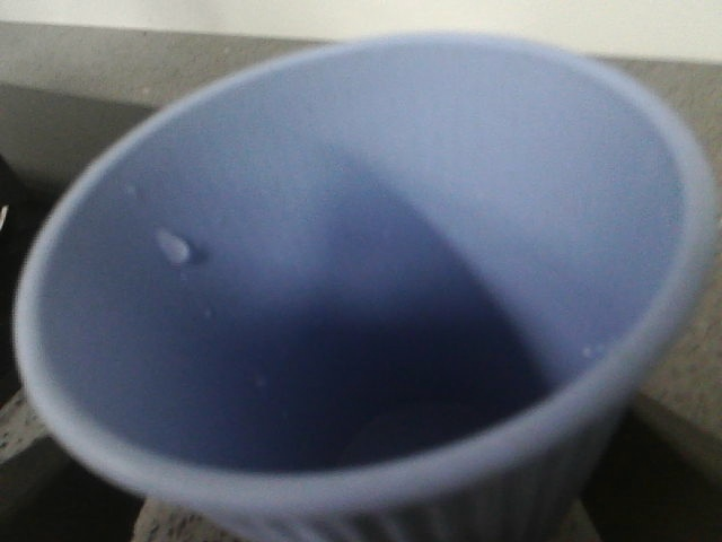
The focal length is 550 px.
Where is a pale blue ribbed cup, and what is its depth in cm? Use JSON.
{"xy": [362, 298], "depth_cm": 13.0}
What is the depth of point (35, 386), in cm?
5.9
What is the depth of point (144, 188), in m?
0.090
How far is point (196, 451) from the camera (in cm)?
9.1
